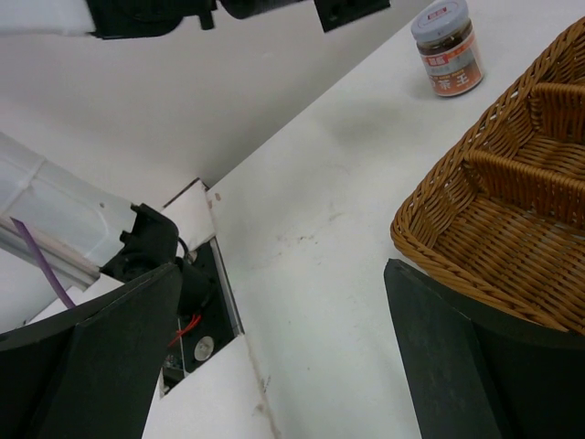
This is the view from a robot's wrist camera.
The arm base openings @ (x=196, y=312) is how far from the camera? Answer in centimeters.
Looks like 46.6 cm.
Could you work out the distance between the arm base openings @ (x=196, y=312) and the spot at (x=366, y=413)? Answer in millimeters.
My estimate is 261 mm.
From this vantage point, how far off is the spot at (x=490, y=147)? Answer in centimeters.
The depth is 31.6 cm.
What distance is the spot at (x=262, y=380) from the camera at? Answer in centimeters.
Somewhere near 35.8 cm.
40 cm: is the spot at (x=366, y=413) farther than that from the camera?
No.
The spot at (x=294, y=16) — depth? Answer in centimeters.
Its depth is about 62.2 cm.
